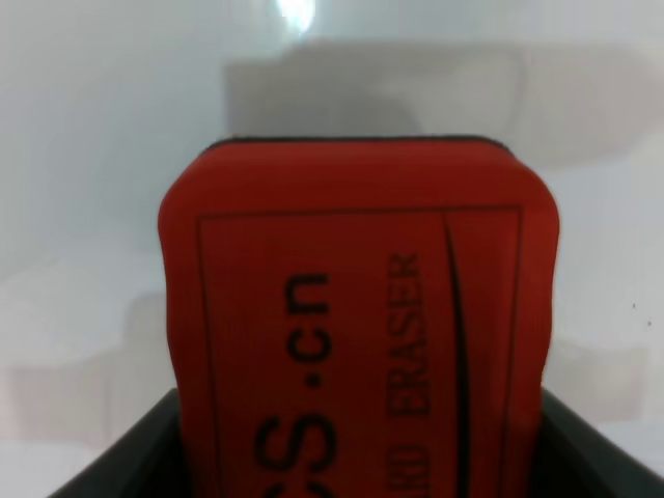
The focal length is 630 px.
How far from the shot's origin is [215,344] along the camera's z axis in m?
0.095

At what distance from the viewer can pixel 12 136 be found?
141 millimetres

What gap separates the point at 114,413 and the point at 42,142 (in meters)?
0.072

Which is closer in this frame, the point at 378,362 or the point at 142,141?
the point at 378,362

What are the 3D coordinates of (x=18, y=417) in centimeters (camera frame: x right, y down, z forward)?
(-8.4, 4.3, 16.7)

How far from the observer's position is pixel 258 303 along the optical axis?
94mm

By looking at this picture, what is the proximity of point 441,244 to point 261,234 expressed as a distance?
26 mm

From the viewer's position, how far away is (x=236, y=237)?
9.1 cm

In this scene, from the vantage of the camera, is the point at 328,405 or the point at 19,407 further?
the point at 19,407

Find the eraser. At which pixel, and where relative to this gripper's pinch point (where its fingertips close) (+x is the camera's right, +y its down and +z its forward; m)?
(358, 311), offset (0.000, -0.021, -0.029)

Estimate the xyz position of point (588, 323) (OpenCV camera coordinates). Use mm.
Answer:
(67, 19, 168)

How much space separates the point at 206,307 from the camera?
9.4cm

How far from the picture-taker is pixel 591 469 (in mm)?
87

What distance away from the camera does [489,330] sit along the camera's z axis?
0.313ft

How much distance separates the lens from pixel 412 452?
10.0cm

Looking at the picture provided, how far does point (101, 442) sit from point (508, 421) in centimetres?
11.8

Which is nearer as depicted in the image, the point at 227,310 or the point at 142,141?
the point at 227,310
